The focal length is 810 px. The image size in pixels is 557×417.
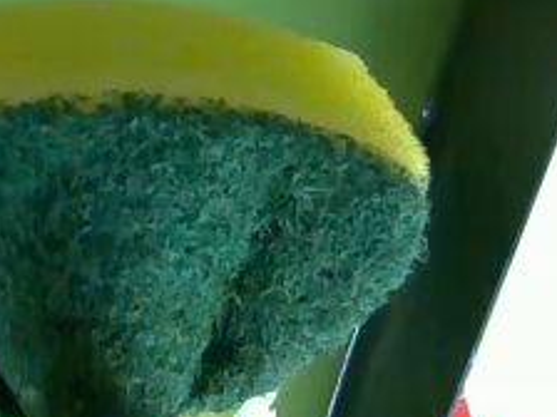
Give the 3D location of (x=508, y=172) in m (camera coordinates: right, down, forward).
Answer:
(0.046, -0.008, 0.179)

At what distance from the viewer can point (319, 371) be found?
0.221 metres

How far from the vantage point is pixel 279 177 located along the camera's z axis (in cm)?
7.2

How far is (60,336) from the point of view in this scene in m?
0.071

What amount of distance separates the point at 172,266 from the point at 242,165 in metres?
0.011

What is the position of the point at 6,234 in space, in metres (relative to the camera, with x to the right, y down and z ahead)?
(-0.023, 0.002, 0.067)

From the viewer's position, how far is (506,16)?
7.06 inches

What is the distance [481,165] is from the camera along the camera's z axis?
186 mm

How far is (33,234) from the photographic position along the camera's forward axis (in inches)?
2.64

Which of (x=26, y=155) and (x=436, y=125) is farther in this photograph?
(x=436, y=125)

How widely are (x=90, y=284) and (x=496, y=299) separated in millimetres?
129

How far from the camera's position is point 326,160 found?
7.2cm

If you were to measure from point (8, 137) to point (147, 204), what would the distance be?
13 millimetres

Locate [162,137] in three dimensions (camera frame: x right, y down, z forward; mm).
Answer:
(-9, -6, 64)

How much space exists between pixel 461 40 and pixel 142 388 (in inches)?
5.45

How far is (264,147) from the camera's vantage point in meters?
0.069

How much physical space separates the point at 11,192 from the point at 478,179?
0.138 meters

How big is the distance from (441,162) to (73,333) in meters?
0.139

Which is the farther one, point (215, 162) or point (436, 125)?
point (436, 125)

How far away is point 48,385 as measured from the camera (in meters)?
0.073
